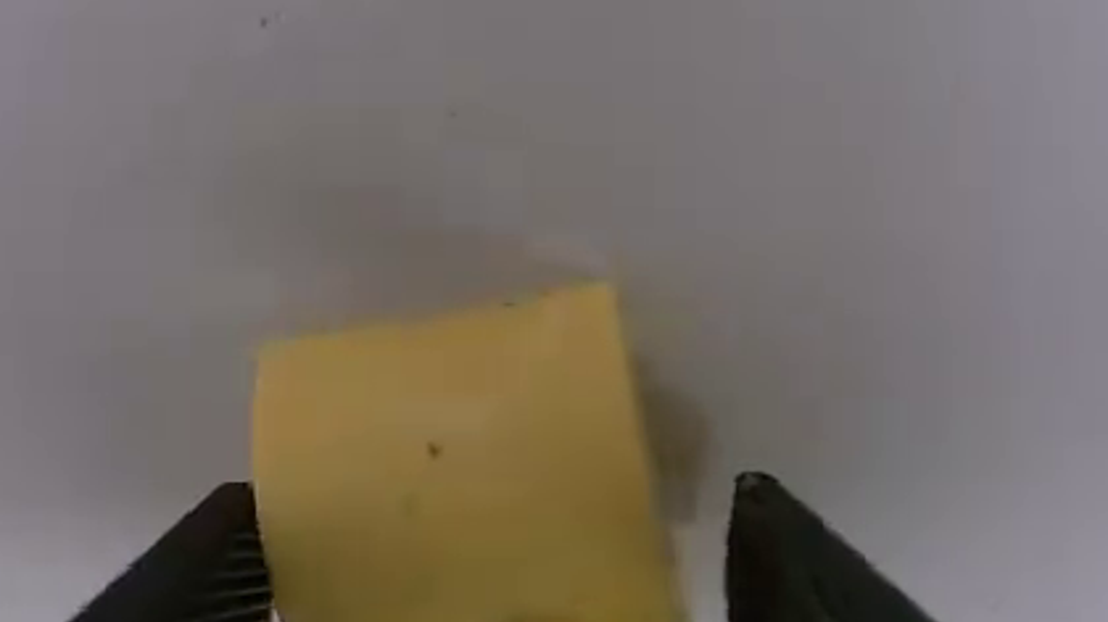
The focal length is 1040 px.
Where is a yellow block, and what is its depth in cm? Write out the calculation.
Location: (465, 538)
Edge pixels: (279, 603), (661, 524)
Size in pixels = √((661 - 279)² + (603 - 524)²) = 390 px
Actual size ≈ 3.1 cm
Distance from the camera = focal length · actual size / size in pixels = 1040 · 3.1 / 390 = 8.3 cm
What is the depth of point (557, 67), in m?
0.081
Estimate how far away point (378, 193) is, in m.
0.086
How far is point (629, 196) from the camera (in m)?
0.086
